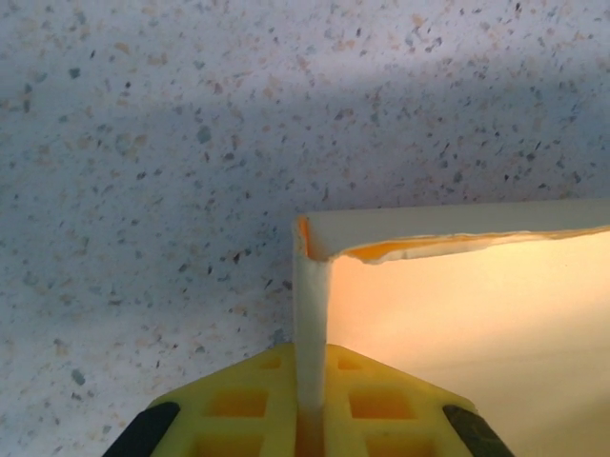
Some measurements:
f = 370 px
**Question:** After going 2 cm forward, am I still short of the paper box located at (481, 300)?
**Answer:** yep

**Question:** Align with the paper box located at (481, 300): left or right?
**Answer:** I'd say right.

